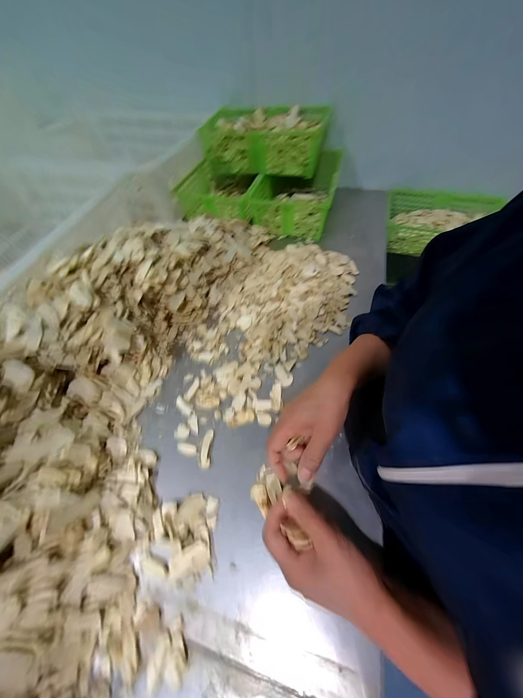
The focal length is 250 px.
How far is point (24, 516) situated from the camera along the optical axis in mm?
309

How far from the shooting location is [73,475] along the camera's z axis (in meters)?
0.353

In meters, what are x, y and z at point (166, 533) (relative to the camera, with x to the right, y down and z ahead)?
(-0.125, 0.242, 0.344)

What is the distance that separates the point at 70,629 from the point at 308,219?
2.748 feet

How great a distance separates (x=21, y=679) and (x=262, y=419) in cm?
36.8

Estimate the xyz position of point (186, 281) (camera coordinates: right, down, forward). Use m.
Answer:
(-0.152, -0.141, 0.500)

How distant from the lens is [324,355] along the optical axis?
1.586 ft

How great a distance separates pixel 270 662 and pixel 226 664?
0.160 ft

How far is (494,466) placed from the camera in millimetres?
172

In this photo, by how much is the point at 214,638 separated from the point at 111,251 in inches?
22.31

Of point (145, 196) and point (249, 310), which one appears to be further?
point (145, 196)

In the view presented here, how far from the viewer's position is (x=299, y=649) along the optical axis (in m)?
0.297

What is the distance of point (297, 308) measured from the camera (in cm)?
51.9

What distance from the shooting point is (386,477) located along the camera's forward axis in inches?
9.48

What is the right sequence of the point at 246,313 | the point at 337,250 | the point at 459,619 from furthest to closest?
the point at 337,250
the point at 246,313
the point at 459,619

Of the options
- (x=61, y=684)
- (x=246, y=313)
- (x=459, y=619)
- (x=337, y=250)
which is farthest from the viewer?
(x=337, y=250)

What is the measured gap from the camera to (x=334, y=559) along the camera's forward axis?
250 mm

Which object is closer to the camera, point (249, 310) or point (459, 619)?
point (459, 619)

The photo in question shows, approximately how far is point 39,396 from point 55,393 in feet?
0.071

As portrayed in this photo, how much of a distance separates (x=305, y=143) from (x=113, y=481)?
83.4cm

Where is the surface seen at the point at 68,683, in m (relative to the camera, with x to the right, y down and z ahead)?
(-0.209, 0.360, 0.290)

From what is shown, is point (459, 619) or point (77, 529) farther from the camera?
point (77, 529)

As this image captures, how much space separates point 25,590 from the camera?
283 millimetres
